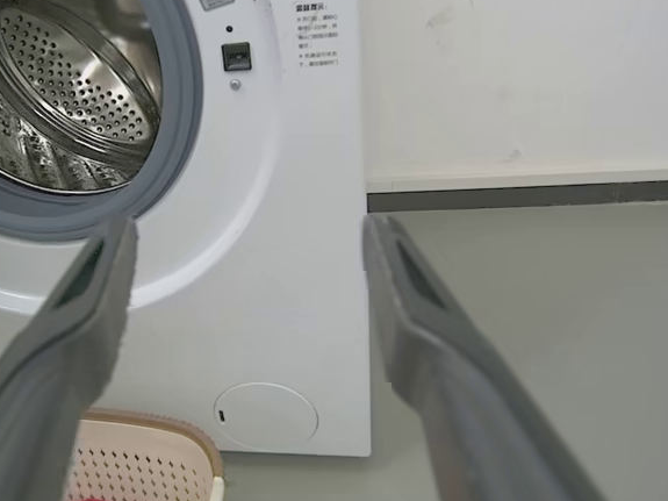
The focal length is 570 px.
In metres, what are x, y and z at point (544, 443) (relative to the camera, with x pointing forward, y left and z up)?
(0.073, -0.024, -0.022)

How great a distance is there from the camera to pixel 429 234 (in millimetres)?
1117

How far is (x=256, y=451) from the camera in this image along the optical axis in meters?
0.68

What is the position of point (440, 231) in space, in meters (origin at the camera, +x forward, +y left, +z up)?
(1.128, -0.194, 0.037)

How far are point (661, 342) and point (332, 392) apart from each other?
0.51m

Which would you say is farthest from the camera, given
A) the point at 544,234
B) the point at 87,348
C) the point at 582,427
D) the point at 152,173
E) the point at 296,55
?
the point at 544,234

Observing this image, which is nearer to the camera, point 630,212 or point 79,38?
point 79,38

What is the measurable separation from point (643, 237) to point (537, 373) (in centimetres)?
41.3

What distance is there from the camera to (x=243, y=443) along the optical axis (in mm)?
673

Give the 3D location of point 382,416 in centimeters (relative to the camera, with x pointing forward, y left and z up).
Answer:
(76.6, -5.7, -21.0)

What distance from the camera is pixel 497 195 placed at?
3.839 ft

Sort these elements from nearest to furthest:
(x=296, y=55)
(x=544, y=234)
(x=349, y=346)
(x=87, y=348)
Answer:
(x=87, y=348)
(x=296, y=55)
(x=349, y=346)
(x=544, y=234)

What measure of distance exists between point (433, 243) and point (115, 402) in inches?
25.55

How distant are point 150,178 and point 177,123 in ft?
0.20

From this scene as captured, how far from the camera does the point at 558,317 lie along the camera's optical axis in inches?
36.20

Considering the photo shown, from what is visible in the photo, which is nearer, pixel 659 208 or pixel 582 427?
pixel 582 427

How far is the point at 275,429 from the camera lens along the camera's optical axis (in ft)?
2.15

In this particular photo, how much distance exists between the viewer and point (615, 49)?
3.391 feet

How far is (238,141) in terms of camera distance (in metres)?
0.48

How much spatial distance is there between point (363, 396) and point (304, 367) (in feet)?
0.23

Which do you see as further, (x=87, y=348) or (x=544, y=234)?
(x=544, y=234)

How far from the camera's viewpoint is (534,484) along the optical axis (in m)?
0.07

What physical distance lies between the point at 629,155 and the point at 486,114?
27.7 cm
